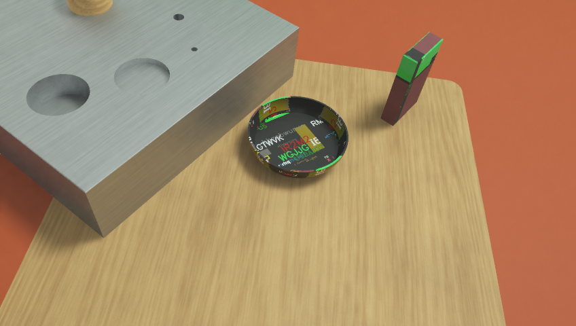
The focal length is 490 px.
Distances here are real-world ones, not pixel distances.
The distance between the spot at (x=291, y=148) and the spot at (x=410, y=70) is 10.9 centimetres.
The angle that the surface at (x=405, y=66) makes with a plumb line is 0 deg.
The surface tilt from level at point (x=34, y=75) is 0 deg.
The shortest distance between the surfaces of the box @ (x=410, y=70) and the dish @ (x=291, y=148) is 4.4 centimetres.
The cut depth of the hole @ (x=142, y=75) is 0.5 centimetres.
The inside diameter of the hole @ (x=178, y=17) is 0.9 centimetres.
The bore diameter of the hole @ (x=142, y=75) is 3.9 centimetres.
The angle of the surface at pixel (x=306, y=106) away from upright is 20 deg.
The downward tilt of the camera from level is 52 deg.
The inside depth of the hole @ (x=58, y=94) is 2.0 centimetres.
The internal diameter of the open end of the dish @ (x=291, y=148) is 7.6 centimetres.
